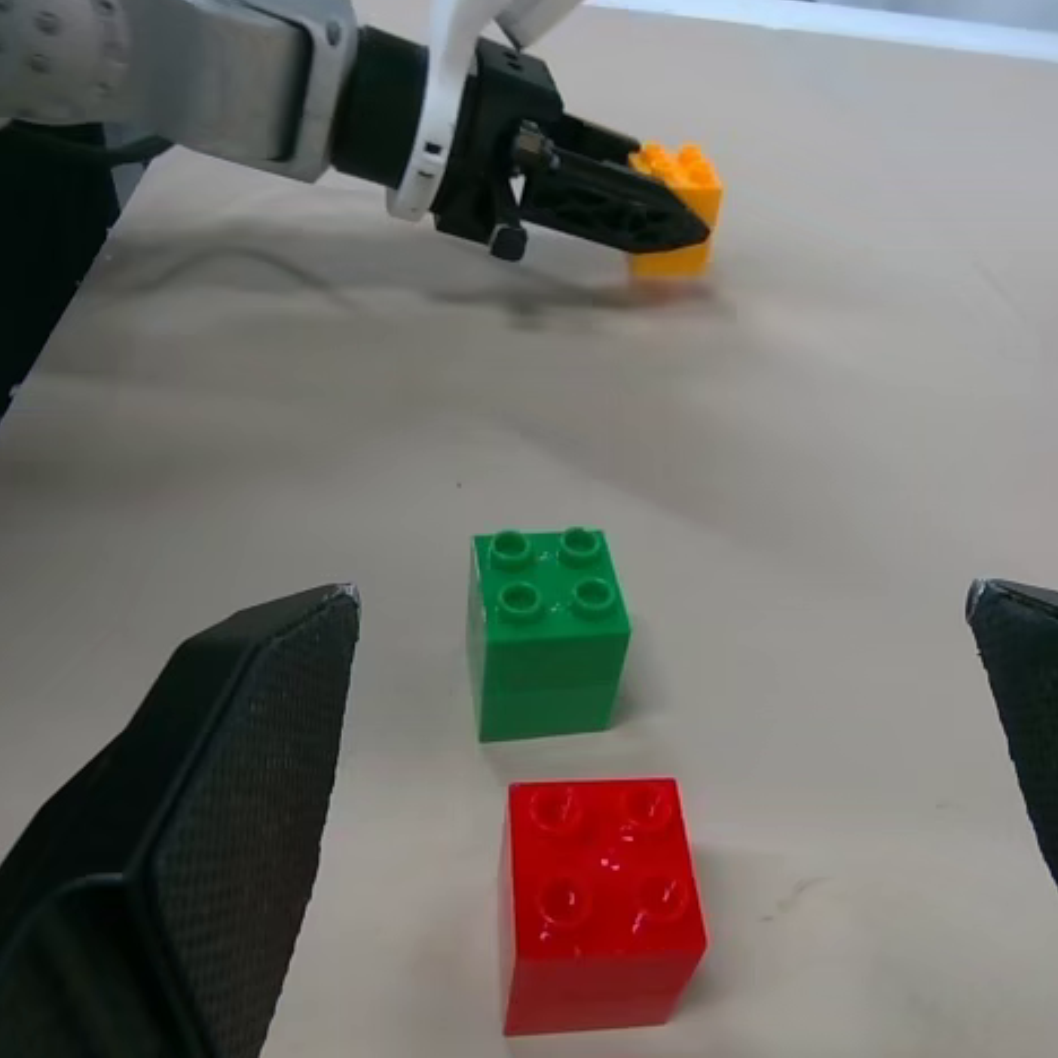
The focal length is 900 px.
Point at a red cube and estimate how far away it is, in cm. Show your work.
Location: (597, 905)
Edges: (512, 907), (699, 907)
Span in pixels = 699 - 512 = 187 px
True span ≈ 3.2 cm
Distance from the camera = focal length * true span / span in pixels = 900 * 3.2 / 187 = 15.4 cm
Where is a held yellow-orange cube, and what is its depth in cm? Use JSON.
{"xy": [701, 193], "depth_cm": 33.9}
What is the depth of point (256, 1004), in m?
0.071
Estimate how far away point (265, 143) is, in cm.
28.7
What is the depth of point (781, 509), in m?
0.273
